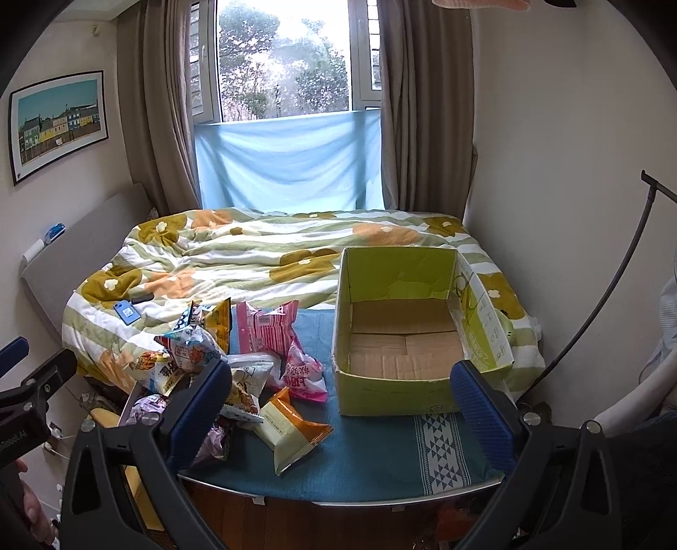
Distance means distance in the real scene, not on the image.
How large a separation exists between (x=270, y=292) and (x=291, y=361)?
1.583 feet

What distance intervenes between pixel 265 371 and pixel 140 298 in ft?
2.682

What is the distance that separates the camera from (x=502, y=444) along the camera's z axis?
6.2 cm

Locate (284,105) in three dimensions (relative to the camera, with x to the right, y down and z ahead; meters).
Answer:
(-0.315, -1.054, 1.187)

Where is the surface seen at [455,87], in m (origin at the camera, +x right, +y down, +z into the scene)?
(0.603, -1.055, 0.948)

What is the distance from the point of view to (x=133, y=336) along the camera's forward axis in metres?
0.690

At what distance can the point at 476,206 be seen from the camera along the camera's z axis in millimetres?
1215

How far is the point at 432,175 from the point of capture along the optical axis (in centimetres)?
131.7

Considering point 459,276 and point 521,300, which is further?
point 521,300

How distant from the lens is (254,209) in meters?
1.523

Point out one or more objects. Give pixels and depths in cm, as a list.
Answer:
- bed (254,258): 99.9 cm
- open green box (417,334): 46.5 cm
- table (372,478): 27.2 cm

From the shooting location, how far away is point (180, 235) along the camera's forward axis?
1096 millimetres

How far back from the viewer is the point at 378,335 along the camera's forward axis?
1.545ft

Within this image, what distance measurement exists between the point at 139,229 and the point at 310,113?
3.668 feet

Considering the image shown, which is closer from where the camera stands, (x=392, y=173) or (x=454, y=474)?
(x=454, y=474)

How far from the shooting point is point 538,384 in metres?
0.702

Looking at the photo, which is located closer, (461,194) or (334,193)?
(461,194)

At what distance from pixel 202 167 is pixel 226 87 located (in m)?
0.537
